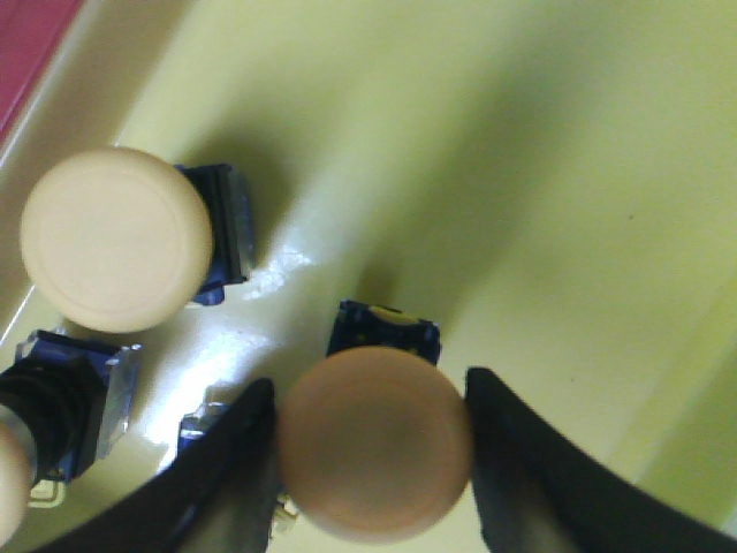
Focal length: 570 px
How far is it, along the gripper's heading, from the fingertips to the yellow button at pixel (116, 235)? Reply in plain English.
The forward offset of the yellow button at pixel (116, 235) from the gripper's fingertips along the gripper's pointing direction is 14 millimetres.
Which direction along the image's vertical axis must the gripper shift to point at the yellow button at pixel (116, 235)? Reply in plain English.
For the jaws to point directly at the yellow button at pixel (116, 235), the camera frame direction is up.
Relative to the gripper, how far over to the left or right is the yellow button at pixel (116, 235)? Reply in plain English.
The arm's lateral step to align the jaws with the yellow button at pixel (116, 235) is 54 millimetres to the left.
